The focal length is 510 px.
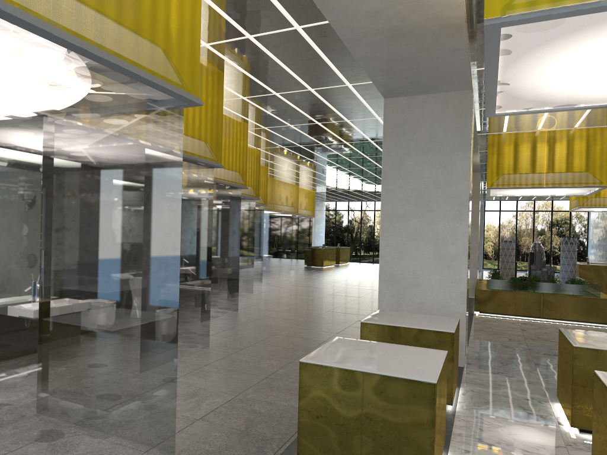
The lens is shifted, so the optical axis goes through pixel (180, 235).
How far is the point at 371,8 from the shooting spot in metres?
6.42

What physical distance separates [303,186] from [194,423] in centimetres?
3073

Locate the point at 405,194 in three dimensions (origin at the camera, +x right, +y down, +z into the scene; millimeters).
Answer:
(4606, -842, 10341)

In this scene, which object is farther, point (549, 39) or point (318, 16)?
point (318, 16)

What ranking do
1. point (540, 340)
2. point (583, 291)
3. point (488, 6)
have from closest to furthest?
point (488, 6) → point (540, 340) → point (583, 291)

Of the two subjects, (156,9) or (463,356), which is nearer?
(156,9)

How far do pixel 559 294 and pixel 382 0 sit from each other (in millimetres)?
14339

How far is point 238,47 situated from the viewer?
937cm

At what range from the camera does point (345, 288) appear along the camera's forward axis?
24086 mm

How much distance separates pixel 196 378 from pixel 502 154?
44.5 ft

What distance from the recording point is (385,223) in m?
10.5

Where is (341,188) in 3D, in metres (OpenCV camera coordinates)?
(11.61, -3.35, 36.39)

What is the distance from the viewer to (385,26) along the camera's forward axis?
274 inches

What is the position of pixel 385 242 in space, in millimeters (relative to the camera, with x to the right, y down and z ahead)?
(4269, 142, 10534)

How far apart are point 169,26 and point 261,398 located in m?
5.34

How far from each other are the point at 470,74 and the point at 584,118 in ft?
25.8

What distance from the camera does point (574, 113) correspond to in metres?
13.4

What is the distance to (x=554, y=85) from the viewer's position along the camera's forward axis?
5.43m

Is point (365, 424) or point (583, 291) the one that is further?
point (583, 291)

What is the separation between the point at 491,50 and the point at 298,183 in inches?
1165

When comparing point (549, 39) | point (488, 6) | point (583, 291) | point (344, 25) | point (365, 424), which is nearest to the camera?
point (488, 6)

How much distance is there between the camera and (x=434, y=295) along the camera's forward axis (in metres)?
10.1

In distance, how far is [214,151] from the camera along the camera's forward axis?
1057cm
